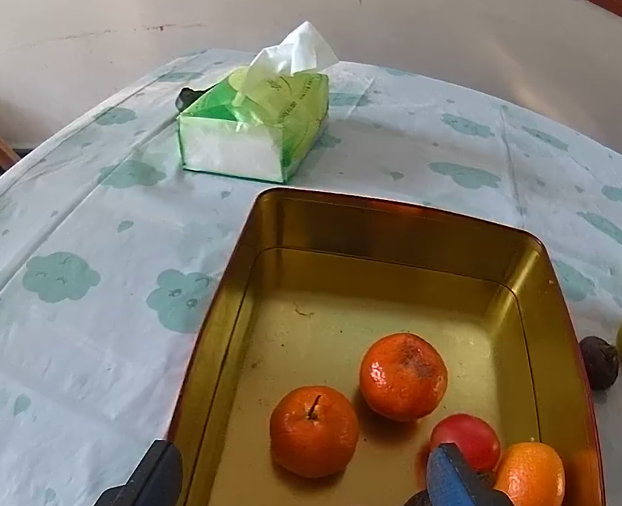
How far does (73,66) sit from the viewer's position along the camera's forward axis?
1099 millimetres

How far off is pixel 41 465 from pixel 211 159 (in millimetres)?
258

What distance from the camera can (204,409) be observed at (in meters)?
0.178

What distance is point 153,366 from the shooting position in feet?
0.682

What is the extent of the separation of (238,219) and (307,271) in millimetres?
72

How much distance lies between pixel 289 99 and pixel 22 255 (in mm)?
247

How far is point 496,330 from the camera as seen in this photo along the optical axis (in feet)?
0.785

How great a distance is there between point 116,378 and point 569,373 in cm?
23.6

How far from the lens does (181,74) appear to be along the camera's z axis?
54.2 centimetres

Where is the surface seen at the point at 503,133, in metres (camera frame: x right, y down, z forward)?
(0.231, -0.155, 0.461)

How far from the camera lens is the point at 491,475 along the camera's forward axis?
15.5 centimetres

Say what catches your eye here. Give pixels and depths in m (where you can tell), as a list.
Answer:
- green tissue box (257, 122): 0.307 m
- red tomato (465, 440)
- gold tin tray (369, 229): 0.256 m

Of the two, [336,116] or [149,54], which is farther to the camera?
[149,54]

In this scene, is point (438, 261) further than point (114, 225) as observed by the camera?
No

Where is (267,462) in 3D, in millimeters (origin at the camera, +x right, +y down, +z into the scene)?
(-20, 95, 173)

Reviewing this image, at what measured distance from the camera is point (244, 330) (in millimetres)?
227

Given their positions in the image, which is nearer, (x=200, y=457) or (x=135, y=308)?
(x=200, y=457)

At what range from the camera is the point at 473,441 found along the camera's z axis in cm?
15.9
